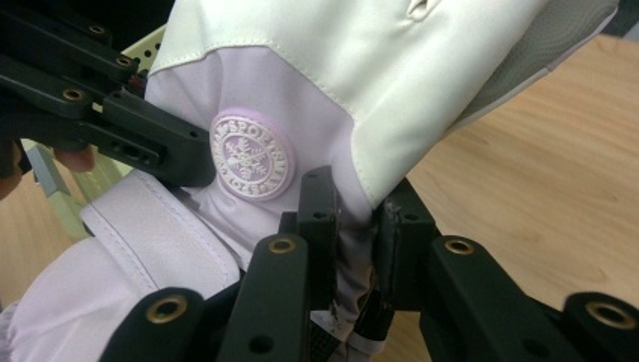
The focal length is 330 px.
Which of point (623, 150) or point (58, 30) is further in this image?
point (623, 150)

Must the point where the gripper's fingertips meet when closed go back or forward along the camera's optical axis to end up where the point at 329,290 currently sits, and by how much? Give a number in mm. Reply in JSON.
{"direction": "back", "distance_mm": 35}

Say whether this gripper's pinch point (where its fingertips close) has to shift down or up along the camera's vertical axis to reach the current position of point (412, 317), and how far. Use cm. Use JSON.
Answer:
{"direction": "down", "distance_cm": 8.6}

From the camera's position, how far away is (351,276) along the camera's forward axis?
3.67 inches

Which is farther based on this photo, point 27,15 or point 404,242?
point 27,15

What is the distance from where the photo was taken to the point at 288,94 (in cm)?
8.8

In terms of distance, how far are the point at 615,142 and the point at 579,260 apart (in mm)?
116

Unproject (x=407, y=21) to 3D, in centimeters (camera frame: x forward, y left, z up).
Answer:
(7.7, -2.1, 3.8)

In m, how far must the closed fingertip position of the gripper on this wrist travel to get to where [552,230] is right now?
0.210

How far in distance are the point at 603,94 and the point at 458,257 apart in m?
0.340

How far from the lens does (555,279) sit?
8.72 inches

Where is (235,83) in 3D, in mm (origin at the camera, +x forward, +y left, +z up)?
(90, 23, 27)

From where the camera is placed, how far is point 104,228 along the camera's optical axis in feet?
0.354

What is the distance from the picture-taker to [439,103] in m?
0.076

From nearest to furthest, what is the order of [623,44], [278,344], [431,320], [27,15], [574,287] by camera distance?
[278,344], [431,320], [27,15], [574,287], [623,44]

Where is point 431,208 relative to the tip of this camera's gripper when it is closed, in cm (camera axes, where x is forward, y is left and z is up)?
(15.7, -8.5, -1.4)

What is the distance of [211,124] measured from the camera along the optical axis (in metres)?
0.098

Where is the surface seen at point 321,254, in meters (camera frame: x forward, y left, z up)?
(0.074, -0.001, -0.016)

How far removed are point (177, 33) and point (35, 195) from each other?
38.7 centimetres

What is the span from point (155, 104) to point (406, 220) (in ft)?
0.272

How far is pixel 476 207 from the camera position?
262 mm

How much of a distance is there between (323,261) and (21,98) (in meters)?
0.110

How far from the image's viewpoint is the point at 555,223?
242mm

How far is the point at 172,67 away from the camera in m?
0.094

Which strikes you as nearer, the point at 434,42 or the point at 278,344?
the point at 278,344

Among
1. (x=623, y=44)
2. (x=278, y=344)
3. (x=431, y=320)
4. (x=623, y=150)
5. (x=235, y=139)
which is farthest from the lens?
(x=623, y=44)

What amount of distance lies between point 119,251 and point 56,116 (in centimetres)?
4.9
